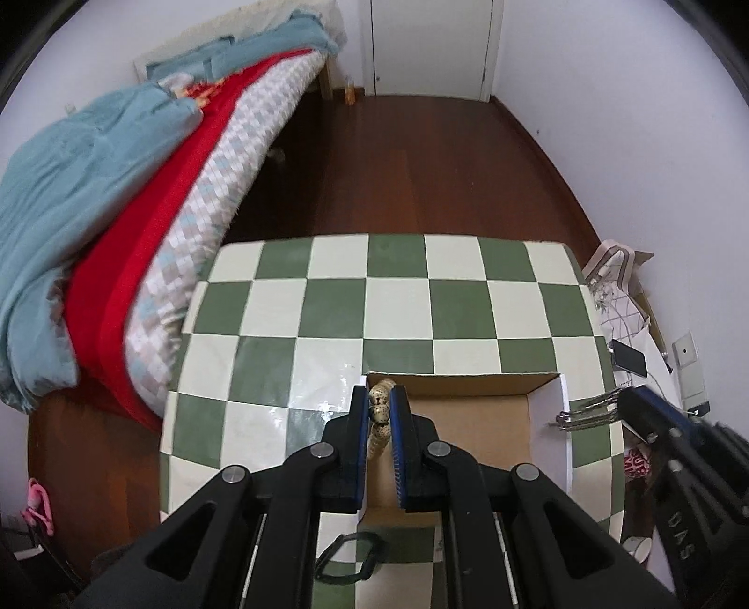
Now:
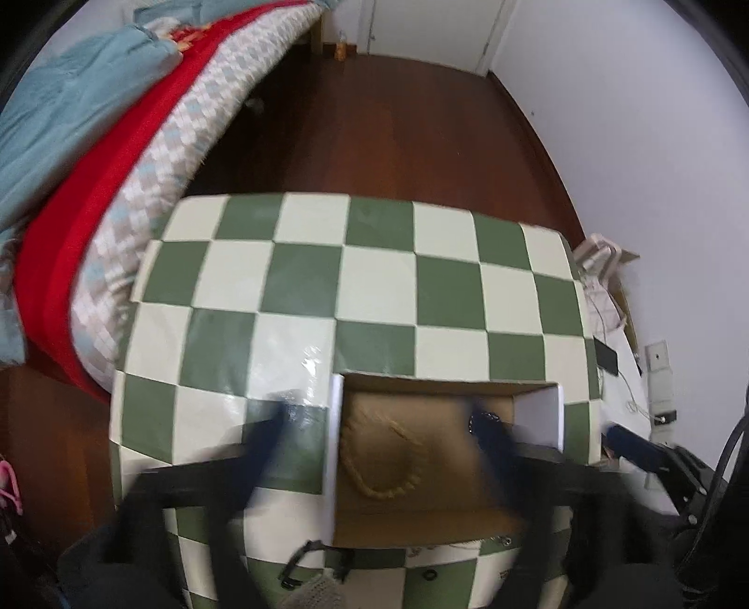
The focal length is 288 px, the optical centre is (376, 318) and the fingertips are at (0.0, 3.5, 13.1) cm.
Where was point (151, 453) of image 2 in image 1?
[201, 461]
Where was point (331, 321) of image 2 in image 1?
[360, 341]
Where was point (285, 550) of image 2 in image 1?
[322, 544]
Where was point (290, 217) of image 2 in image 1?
[319, 256]
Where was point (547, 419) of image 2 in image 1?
[555, 406]
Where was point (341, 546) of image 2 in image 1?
[372, 530]
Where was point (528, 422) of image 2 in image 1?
[540, 413]
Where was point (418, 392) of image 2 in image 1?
[439, 396]
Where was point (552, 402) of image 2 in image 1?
[557, 391]
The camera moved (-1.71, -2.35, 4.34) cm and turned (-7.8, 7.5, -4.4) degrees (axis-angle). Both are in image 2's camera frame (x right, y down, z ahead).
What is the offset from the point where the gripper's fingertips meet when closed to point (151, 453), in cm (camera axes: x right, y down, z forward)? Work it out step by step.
Same point in image 1: (201, 461)
Lens distortion: too large to triangulate
Estimated depth ~ 19.3 cm
Right of the camera ~ -22.1 cm
Down from the camera ~ 13.3 cm
Offset = (right, down, depth) - fingertips = (-22.1, 13.3, 19.3) - (0.0, 3.5, 13.1) = (-22.1, 9.8, 6.2) cm
Between the fingers? no
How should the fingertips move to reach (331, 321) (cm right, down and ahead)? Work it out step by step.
Same point in image 1: (360, 341)
Lens distortion: small
Without the rotation = (360, 341) rotated by (7.8, -7.5, 4.4) degrees = (321, 299)
Shift in y = 299 - 321 = -22 px
Pixels from centre = 299 - 318 = -19 px
Depth = (focal length * move down - pixels from centre * move ahead) / shift = (288 * (-2.35) - (-19) * 4.34) / (-22) = (-676.8 - (-82.46)) / (-22) = -594.34 / (-22) = 27.0 cm
Right of the camera = (x - centre x) * depth / focal length = (331 - 376) * 27.0 / 288 = -4.2 cm
Down from the camera = (y - centre y) * depth / focal length = (321 - 318) * 27.0 / 288 = 0.3 cm
Offset = (right, down, depth) - fingertips = (-4.2, 0.3, 27.0) - (0.0, 3.5, 13.1) = (-4.2, -3.2, 13.9) cm
Between the fingers? no
